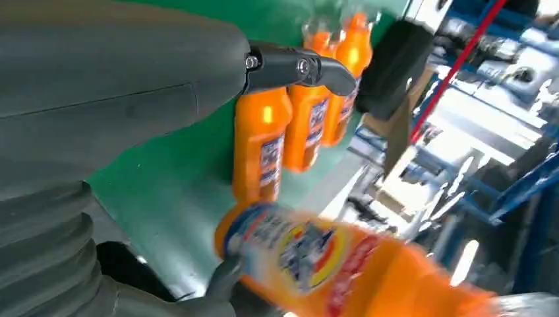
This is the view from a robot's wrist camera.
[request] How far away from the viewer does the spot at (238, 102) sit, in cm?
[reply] About 37.9 centimetres.
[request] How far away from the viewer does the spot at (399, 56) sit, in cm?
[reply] About 66.9 centimetres.
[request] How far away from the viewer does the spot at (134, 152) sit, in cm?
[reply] About 29.8 centimetres.
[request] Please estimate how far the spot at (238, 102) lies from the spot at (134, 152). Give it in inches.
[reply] About 5.7 inches.
